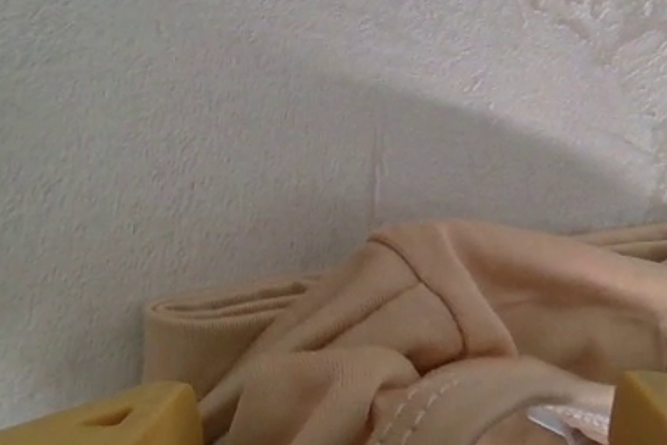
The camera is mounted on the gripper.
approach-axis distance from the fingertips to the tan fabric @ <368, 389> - 0.7 cm.
